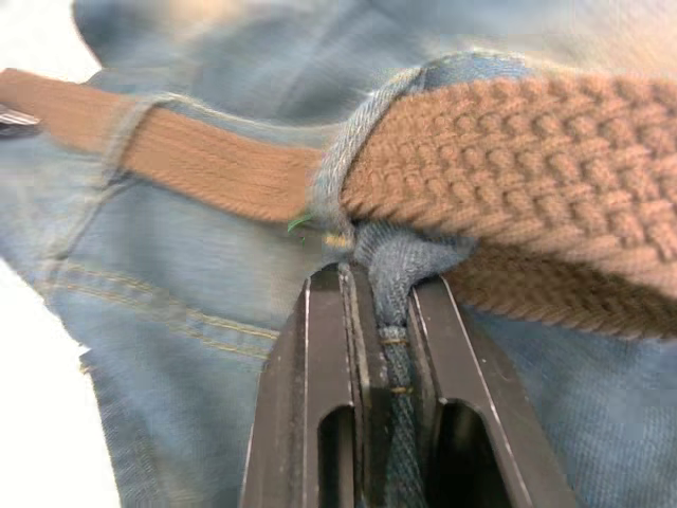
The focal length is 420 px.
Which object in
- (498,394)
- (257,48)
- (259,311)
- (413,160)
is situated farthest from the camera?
(257,48)

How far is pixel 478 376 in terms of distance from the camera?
59 millimetres

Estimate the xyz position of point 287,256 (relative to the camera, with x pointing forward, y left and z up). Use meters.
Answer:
(0.108, 0.013, -0.002)

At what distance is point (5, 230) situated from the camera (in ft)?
0.470

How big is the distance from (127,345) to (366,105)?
87 mm

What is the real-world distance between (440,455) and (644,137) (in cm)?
5.5

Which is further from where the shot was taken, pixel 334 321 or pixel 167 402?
pixel 167 402

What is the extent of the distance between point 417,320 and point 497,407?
0.017m

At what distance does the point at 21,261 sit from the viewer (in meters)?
0.135

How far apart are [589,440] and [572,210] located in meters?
0.056

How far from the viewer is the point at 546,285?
0.272ft

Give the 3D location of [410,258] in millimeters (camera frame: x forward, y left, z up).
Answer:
(73, -13, -2)

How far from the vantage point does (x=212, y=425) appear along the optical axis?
9.3 centimetres

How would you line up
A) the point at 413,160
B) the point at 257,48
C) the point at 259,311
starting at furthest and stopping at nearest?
1. the point at 257,48
2. the point at 259,311
3. the point at 413,160

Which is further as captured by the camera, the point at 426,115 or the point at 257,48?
the point at 257,48

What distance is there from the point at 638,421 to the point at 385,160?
74mm

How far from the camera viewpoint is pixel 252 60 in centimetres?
15.7

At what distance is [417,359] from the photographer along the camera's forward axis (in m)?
0.063

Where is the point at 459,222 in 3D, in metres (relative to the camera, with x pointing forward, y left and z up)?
(0.069, -0.020, 0.004)

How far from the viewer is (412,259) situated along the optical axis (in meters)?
0.073

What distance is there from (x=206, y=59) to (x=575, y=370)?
0.165 metres

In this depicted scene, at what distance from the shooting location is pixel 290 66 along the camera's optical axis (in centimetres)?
14.8

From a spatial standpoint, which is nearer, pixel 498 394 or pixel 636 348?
pixel 498 394
